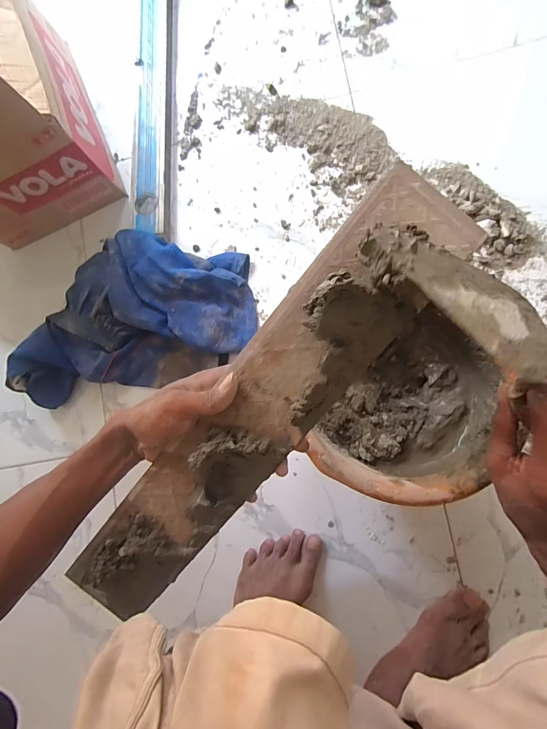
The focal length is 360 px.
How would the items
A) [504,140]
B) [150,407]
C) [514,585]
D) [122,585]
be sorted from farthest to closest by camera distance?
[504,140] → [514,585] → [122,585] → [150,407]

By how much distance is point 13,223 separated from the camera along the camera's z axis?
0.596 m

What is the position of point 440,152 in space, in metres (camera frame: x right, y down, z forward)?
(0.253, -0.322, 0.547)

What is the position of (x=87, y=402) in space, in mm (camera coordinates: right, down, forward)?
(-314, 64, 610)

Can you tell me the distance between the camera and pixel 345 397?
43.2cm

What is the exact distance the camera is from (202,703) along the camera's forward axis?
167 mm

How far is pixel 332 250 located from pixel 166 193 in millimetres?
438

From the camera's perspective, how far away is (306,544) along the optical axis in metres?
0.514

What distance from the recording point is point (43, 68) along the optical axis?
1.585ft

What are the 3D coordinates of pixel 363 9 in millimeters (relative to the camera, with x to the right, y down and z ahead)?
(145, -575, 584)

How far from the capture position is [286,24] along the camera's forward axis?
1.980 feet

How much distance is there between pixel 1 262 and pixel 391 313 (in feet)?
2.285

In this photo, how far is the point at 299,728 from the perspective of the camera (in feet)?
0.542

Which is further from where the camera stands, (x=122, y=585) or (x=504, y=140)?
(x=504, y=140)

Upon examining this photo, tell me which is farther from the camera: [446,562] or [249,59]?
[249,59]

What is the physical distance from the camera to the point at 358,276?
0.935ft

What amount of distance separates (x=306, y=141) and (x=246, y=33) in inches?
8.92

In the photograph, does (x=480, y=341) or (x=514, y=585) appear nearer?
(x=480, y=341)

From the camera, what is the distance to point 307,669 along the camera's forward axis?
18.0 centimetres

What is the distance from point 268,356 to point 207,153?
1.555 feet

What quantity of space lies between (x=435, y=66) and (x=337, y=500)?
26.88 inches

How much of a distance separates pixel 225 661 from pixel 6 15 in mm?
734

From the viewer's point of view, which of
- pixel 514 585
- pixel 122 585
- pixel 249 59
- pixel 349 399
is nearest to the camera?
pixel 122 585
